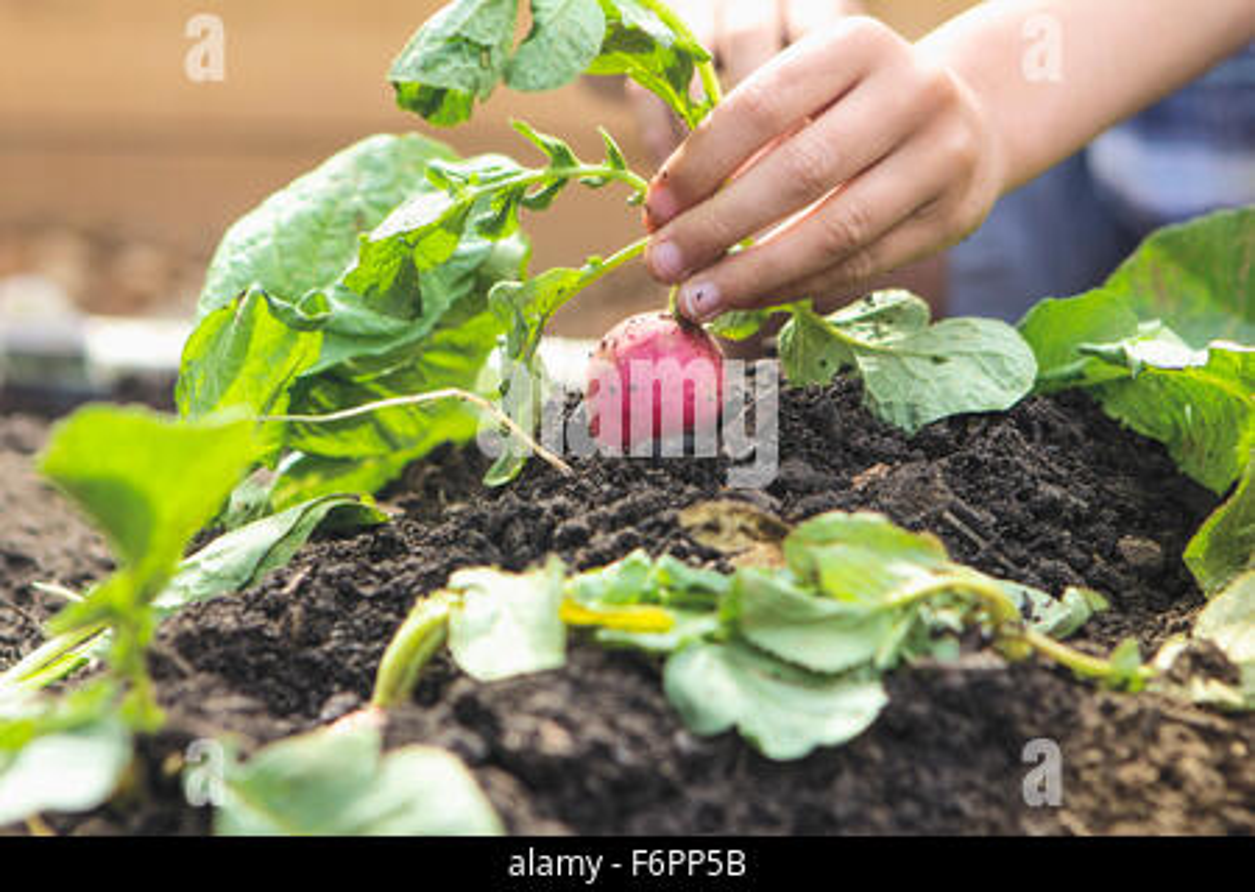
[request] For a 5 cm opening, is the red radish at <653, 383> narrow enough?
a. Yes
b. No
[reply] a
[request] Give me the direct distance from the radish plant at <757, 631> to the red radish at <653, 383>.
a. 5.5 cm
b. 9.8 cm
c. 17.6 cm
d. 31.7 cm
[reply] b
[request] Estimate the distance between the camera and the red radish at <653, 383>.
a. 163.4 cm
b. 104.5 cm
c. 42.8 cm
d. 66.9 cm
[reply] c
